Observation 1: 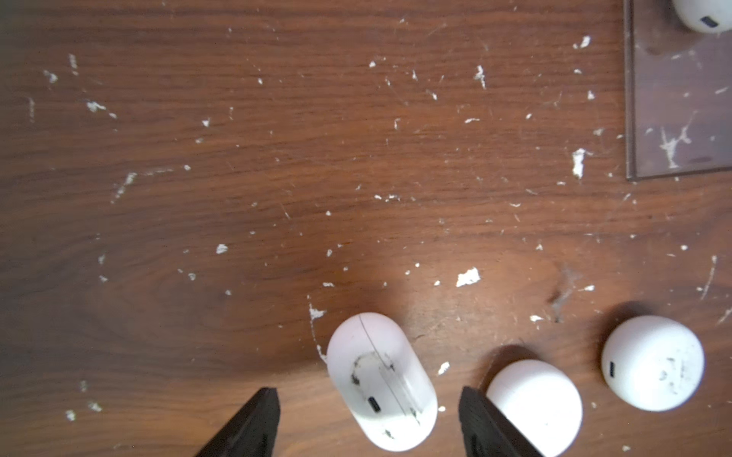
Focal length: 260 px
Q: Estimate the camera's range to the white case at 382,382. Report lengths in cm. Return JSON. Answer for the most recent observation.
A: {"value_cm": 10.7}
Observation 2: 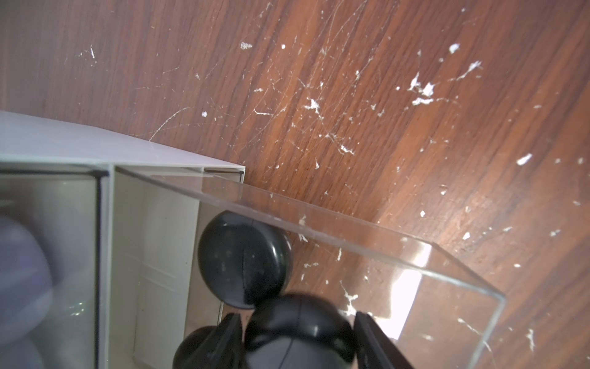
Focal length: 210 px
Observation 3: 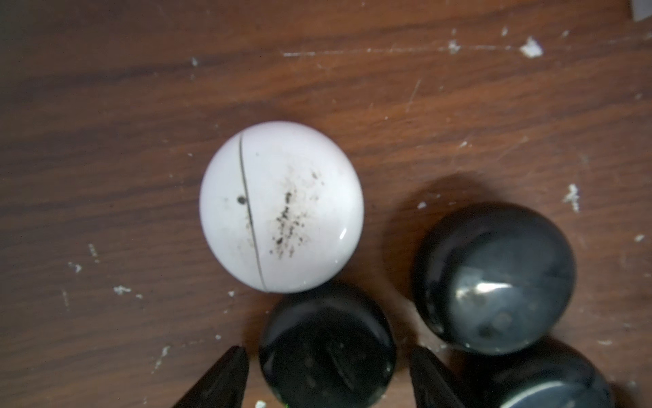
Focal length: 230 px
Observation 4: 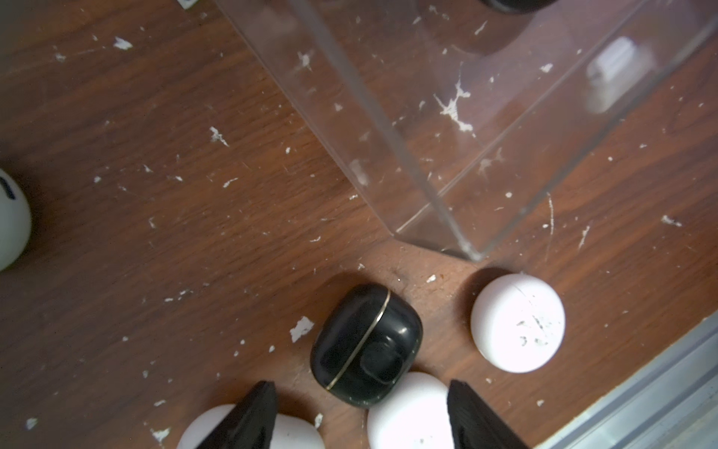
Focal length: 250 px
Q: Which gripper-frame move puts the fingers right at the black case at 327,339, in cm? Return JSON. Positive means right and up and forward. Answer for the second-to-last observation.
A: {"right_cm": 0.0, "up_cm": 2.2, "forward_cm": -1.3}
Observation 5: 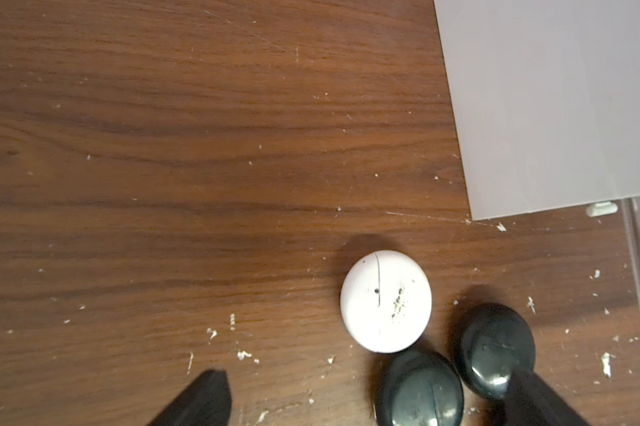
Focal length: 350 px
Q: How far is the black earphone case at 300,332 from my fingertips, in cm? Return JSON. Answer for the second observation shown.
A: {"value_cm": 1.3}
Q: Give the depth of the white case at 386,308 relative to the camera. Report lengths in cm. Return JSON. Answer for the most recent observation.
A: {"value_cm": 17.8}
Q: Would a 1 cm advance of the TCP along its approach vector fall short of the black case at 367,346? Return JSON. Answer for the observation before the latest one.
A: {"value": true}
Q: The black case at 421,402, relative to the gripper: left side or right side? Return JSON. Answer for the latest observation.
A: {"value": "right"}
